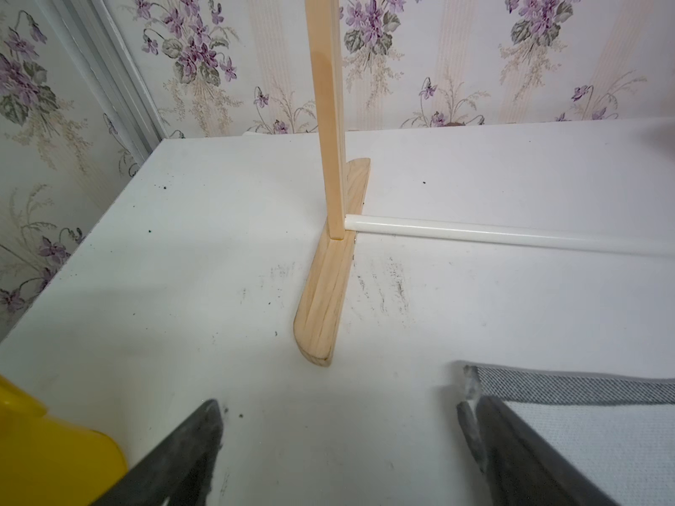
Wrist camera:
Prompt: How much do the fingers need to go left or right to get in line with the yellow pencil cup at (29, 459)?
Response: Left: 12.4 centimeters.

